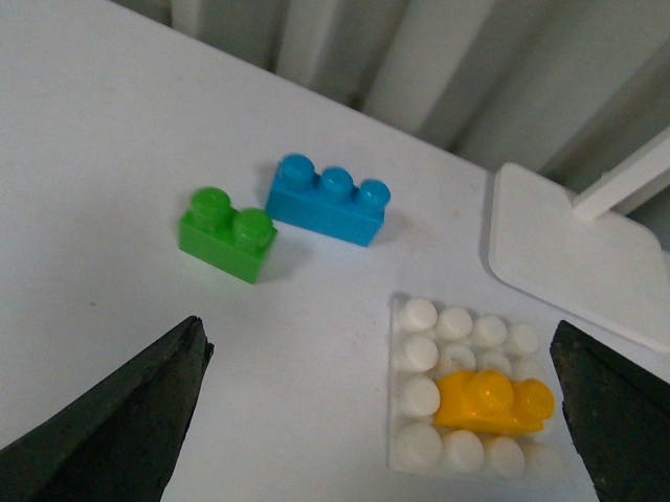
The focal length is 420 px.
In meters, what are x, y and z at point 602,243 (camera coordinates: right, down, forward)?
(0.297, -0.015, 0.459)

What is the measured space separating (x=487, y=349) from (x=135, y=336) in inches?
10.31

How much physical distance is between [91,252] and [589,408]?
12.36 inches

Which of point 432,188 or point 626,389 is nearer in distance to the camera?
point 626,389

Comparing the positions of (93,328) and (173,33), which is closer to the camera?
(93,328)

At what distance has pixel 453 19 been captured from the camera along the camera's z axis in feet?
1.32

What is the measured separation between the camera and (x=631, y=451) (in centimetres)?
7.6

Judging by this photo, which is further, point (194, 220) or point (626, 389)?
point (194, 220)

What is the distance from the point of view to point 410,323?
12.84 inches

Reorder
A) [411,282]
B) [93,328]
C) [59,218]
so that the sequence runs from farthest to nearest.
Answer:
1. [411,282]
2. [59,218]
3. [93,328]

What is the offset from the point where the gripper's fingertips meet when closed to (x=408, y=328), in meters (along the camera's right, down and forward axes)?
(0.049, 0.038, 0.228)

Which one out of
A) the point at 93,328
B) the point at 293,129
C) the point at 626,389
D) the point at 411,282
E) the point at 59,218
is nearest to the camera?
the point at 626,389

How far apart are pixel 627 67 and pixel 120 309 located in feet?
1.63

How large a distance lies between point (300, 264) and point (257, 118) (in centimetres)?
18.4

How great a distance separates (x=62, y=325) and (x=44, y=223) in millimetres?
85

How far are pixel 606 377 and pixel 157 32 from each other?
533 millimetres

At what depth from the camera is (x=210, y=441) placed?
255 mm

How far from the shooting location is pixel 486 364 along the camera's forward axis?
1.054ft

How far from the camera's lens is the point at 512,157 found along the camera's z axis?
503mm

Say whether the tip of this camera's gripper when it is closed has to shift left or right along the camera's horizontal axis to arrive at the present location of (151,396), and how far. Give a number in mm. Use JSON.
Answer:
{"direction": "left", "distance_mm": 43}

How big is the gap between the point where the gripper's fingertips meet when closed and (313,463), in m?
0.20

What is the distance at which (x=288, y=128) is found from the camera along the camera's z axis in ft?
1.45

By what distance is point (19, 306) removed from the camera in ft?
0.87

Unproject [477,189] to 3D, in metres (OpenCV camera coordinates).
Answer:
(0.166, -0.078, 0.481)

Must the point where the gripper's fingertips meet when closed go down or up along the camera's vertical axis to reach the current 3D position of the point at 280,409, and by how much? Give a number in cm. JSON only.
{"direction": "down", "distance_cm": 8.3}

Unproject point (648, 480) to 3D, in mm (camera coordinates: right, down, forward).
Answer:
(55, 39, 72)

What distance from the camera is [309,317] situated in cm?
31.9
